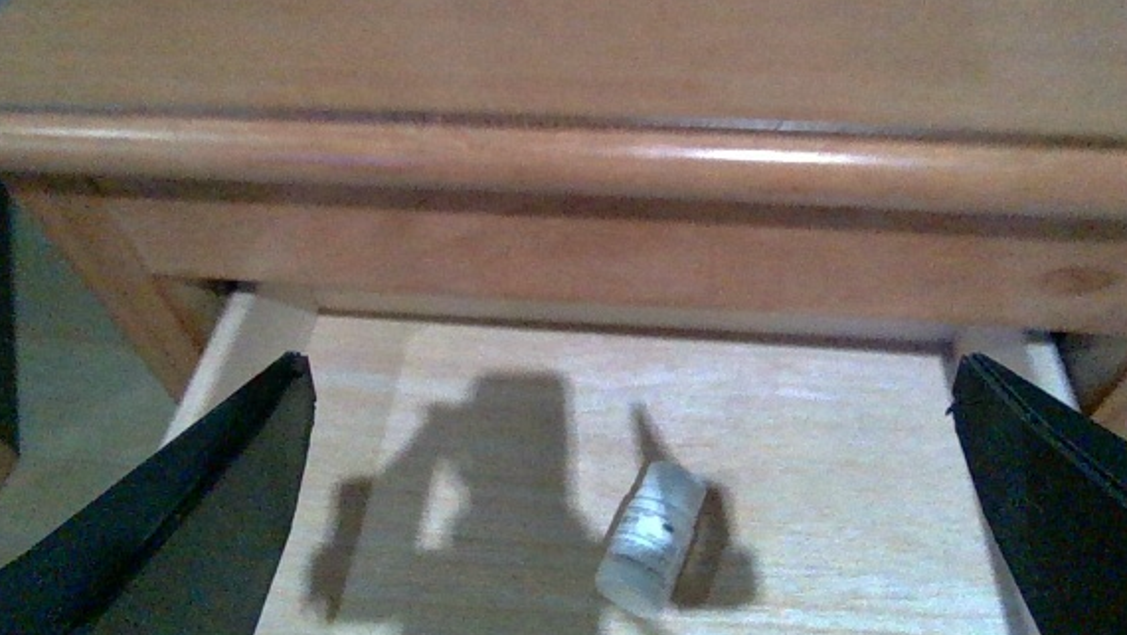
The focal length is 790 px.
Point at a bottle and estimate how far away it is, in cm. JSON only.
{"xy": [653, 535], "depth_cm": 31.3}
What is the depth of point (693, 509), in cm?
32.7
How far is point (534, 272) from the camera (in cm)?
28.4
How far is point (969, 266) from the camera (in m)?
0.25
